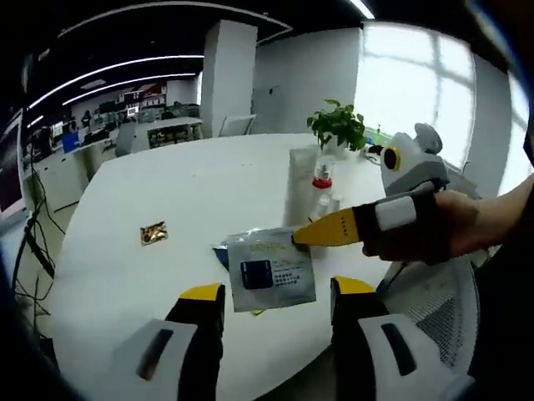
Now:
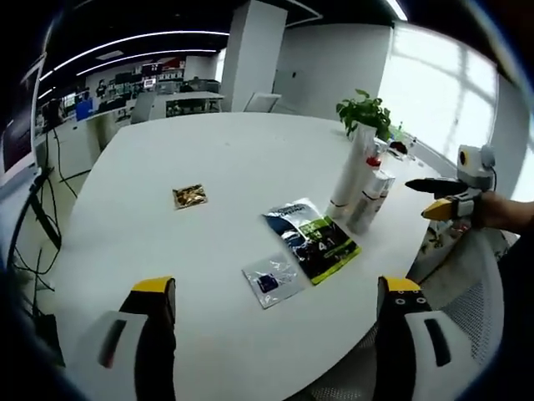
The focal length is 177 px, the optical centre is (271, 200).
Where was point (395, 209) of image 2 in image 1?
hidden
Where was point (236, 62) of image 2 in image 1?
[212, 84]
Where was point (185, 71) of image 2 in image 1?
[167, 96]
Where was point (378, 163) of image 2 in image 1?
[328, 184]
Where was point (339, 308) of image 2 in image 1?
[282, 337]
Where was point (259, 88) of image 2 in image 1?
[236, 109]
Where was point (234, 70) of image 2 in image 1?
[211, 93]
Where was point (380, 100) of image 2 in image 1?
[351, 107]
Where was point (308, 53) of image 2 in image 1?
[282, 68]
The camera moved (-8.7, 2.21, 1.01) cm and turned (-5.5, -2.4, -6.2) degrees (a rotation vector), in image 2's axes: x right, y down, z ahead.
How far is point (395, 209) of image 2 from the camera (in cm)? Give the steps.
Match in image 1: hidden, so can't triangulate
Depth ≈ 41.2 cm
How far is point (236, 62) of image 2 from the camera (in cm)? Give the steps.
Match in image 1: (212, 84)
Lens distortion: too large to triangulate
Depth ≈ 213.0 cm
